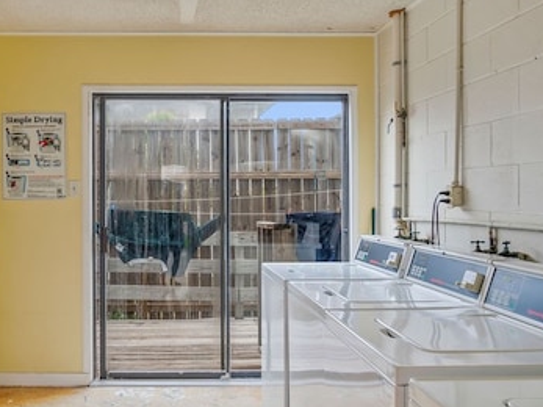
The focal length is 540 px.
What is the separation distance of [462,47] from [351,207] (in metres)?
1.44

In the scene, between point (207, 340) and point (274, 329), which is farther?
point (207, 340)

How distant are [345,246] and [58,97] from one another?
7.24 feet

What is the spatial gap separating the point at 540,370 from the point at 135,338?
2861 millimetres

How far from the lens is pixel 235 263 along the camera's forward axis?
381cm

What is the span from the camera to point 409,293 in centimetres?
231

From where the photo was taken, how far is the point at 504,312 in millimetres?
1923

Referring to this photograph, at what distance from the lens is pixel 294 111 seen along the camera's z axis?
12.5ft

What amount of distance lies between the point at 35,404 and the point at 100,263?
954mm

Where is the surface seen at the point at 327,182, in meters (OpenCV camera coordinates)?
(0.38, -0.15, 3.90)

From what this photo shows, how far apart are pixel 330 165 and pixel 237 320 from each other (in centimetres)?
126

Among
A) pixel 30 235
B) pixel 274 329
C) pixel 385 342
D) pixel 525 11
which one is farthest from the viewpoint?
pixel 30 235

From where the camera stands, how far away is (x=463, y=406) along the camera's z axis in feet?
3.90

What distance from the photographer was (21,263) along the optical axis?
3.41 m

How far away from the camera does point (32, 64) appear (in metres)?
3.36

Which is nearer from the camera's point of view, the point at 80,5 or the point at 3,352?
the point at 80,5

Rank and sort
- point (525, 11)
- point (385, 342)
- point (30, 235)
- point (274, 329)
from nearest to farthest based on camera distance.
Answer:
point (385, 342)
point (525, 11)
point (274, 329)
point (30, 235)

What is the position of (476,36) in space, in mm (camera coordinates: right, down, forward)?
(898, -749, 2549)

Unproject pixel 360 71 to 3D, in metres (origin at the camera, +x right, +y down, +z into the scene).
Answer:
(0.59, -0.90, 3.76)

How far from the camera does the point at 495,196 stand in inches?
96.7

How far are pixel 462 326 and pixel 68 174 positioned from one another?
258 cm

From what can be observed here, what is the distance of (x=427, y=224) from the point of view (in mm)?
3078
